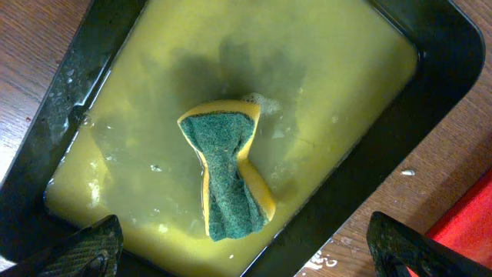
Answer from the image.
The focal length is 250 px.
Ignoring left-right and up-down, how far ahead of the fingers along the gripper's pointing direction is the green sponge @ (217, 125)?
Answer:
Close to 6.5 centimetres.
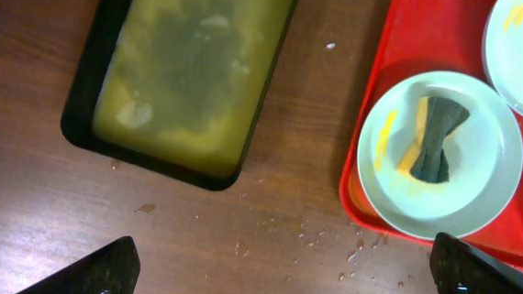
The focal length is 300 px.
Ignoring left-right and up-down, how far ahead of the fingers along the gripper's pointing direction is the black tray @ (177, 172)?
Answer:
Close to 20.8 centimetres.
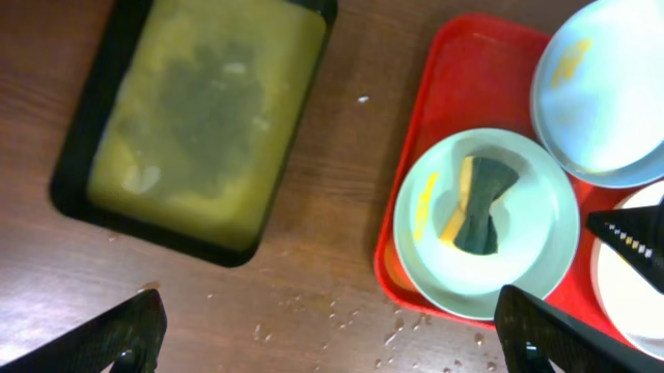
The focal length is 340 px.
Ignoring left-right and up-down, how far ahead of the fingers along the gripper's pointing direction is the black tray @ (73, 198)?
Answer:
Close to 19.7 centimetres.
